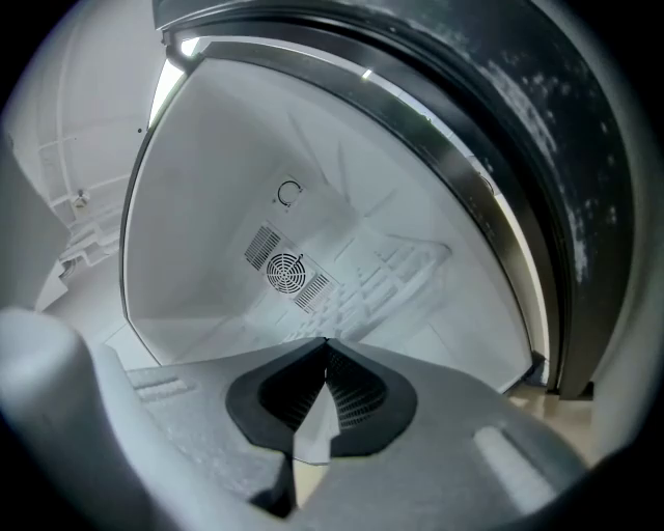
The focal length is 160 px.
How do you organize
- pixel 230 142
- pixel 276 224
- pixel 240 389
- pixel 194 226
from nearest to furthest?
pixel 240 389, pixel 230 142, pixel 194 226, pixel 276 224

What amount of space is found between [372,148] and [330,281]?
0.844 ft

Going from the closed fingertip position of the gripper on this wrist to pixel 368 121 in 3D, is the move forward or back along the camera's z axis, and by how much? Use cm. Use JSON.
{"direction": "back", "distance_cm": 5.1}

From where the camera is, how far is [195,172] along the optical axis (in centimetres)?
13.5

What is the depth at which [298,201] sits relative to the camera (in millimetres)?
272

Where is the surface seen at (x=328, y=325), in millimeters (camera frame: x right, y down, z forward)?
(-5, 136, 328)

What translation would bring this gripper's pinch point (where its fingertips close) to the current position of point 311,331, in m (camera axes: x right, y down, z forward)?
(-0.036, 0.103, 0.230)

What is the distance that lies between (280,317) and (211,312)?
160 millimetres

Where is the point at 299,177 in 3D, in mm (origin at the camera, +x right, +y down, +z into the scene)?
(-56, -152, 259)

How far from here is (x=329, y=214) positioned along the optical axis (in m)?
0.270

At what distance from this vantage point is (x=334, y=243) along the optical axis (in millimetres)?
283

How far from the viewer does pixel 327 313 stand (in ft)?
1.058

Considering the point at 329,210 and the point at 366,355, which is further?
the point at 329,210

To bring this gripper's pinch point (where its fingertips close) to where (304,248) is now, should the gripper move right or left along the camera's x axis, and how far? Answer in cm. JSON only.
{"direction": "left", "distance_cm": 4.2}

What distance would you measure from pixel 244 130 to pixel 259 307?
0.335 metres

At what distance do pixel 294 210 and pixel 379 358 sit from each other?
26.7 centimetres

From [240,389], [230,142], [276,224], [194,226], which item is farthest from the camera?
[276,224]

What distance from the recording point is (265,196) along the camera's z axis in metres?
0.276

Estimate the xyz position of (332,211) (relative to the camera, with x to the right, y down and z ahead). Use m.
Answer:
(0.003, -0.091, 0.268)

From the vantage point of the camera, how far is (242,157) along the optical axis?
178mm

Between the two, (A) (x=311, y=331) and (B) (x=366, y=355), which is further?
(A) (x=311, y=331)

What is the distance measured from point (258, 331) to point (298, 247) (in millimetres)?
235

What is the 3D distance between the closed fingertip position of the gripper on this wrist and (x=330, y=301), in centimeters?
21.0

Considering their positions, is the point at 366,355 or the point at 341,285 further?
the point at 341,285

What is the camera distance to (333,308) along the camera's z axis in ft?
1.043

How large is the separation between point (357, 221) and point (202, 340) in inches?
14.59

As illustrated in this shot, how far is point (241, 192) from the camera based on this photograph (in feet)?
0.768
